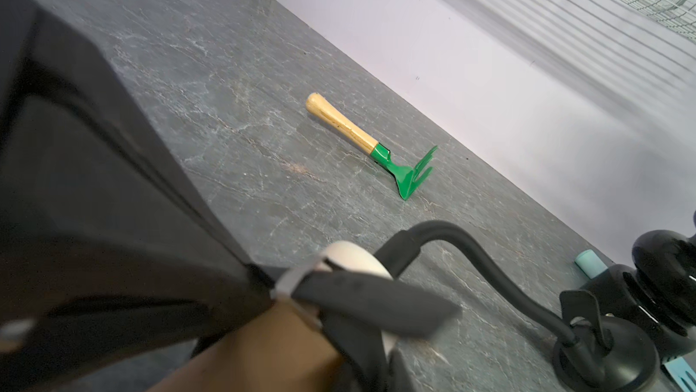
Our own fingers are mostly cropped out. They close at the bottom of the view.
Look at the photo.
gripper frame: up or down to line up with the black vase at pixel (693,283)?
down
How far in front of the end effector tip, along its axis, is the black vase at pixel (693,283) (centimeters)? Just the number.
14.1
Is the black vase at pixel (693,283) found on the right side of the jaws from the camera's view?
yep
